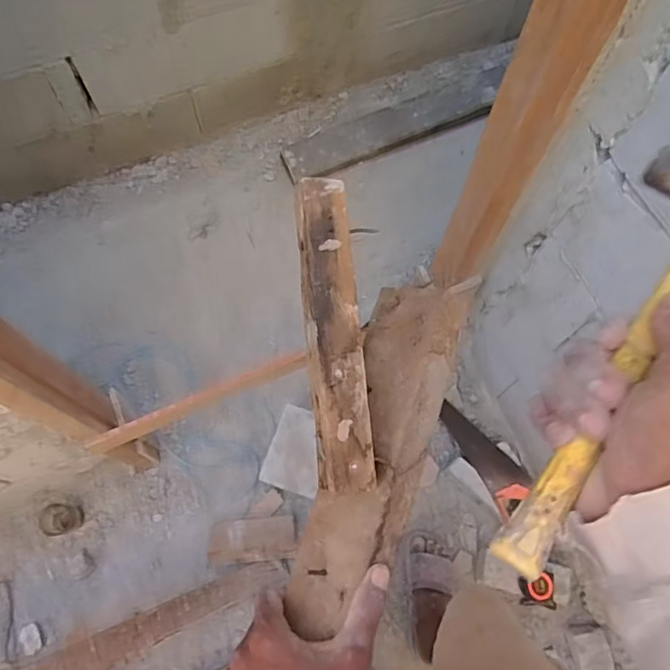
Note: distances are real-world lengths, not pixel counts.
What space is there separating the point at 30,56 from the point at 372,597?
1.458 meters

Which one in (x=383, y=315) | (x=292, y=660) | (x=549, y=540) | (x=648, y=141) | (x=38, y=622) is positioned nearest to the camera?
(x=549, y=540)

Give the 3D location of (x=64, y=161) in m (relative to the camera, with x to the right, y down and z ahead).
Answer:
(-0.795, -0.510, 1.609)

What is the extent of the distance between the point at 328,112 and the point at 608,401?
169.6cm

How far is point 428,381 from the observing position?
454 mm

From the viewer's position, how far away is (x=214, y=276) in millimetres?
1628

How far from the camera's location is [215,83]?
5.263 feet

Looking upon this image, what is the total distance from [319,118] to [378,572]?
1646 millimetres

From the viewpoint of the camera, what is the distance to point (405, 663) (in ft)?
4.143

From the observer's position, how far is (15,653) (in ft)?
4.054

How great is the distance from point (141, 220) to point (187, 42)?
0.522m

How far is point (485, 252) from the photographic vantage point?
3.596 ft

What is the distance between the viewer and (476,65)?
1.833 metres

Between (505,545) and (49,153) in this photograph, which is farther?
(49,153)

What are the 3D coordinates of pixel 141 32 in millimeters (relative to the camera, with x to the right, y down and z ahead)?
(-480, -748, 1356)

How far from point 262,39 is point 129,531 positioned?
4.488ft

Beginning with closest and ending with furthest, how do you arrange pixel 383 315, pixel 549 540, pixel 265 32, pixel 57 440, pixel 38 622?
pixel 549 540 → pixel 383 315 → pixel 57 440 → pixel 38 622 → pixel 265 32

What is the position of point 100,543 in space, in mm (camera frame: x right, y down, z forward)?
(-571, 507, 1331)

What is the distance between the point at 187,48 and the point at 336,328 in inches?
53.02

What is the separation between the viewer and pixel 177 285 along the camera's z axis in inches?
63.49

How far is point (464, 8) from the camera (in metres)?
1.633

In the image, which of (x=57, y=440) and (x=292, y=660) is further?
(x=57, y=440)

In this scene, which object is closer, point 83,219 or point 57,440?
point 57,440
